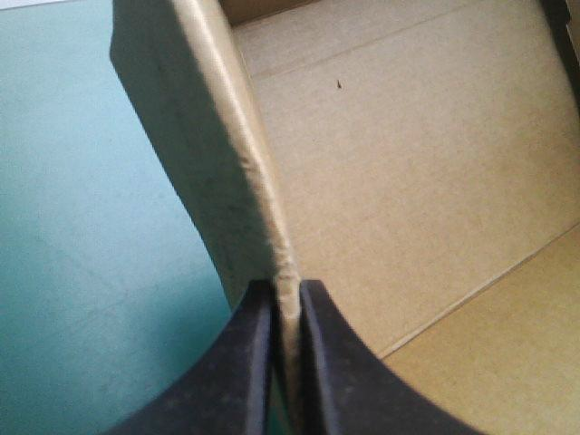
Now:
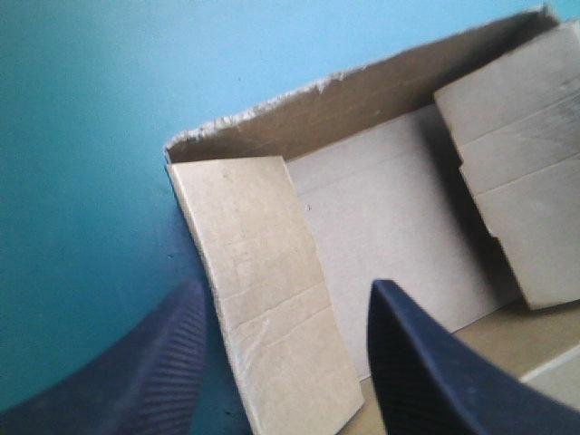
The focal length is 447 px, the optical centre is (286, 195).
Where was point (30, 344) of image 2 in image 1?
out of view
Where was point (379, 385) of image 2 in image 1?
on the gripper
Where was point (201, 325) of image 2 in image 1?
on the gripper
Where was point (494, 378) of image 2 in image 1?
on the gripper
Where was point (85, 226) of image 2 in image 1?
out of view
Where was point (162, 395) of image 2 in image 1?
on the gripper
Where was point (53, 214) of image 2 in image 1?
out of view
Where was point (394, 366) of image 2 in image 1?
on the gripper
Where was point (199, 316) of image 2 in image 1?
on the gripper
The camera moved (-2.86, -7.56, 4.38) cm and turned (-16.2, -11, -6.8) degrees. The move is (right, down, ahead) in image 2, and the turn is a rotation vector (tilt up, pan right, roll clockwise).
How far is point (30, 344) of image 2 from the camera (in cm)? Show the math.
In image 1: out of view, so can't triangulate
Estimated depth ~ 30.3 cm
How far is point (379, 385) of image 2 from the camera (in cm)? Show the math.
In image 1: it moves with the camera, so can't triangulate
Estimated depth ~ 10.9 cm
